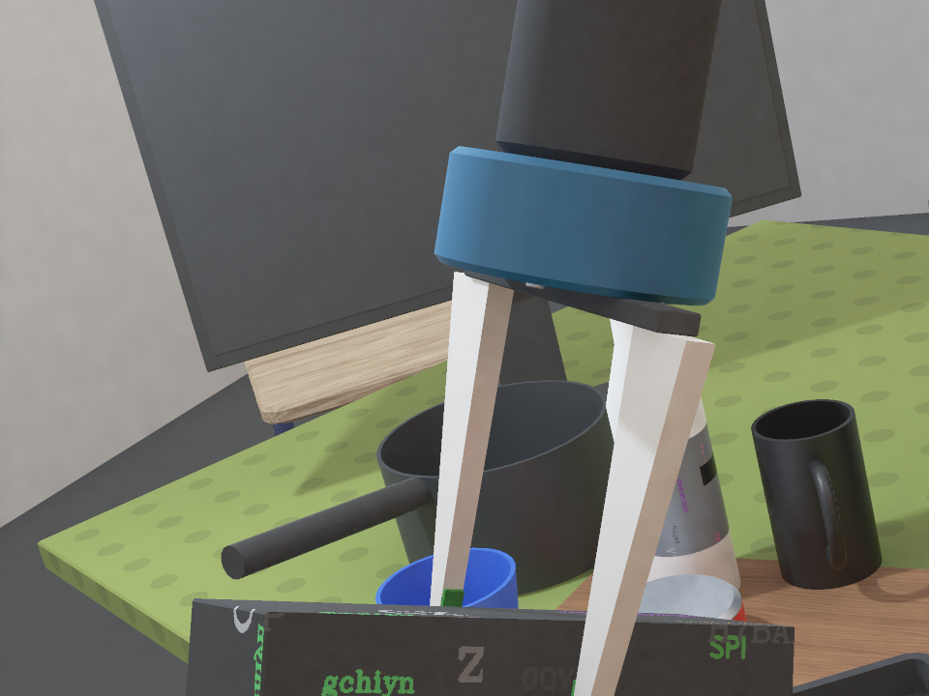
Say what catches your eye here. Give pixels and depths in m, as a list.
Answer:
- mug [817,494]: 1.073 m

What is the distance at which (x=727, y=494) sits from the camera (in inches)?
50.03

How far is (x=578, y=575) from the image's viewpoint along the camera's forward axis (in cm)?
119.8

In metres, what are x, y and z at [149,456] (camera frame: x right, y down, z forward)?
(-0.748, 0.258, 4.109)

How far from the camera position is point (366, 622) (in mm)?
446

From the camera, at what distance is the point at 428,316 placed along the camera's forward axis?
9.782 ft

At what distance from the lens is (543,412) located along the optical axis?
1316 millimetres

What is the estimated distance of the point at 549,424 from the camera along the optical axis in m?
1.317

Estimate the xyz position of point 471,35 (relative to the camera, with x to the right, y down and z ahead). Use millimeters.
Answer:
(6, -243, 1342)

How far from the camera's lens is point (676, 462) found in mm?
427

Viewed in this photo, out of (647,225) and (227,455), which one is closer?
(647,225)

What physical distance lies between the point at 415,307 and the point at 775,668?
904 mm

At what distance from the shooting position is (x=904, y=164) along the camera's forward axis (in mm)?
4438

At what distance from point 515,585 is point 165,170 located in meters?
0.469

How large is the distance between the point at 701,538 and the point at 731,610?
0.077 m

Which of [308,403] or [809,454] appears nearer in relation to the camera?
[809,454]

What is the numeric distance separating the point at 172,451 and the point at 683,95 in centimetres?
373.8
